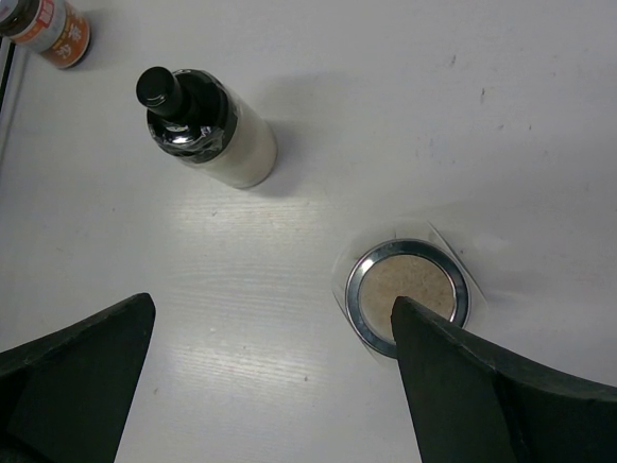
1. Tell me how far into the scene the black-capped bottle sits, measured from the camera. Reply in plain English.
The depth is 263 mm.
2. What depth does the camera see the silver-lidded jar at? Reply in plain English.
About 366 mm from the camera.
3. teleop here, will the black-capped bottle fit between the pads at 29 mm open?
No
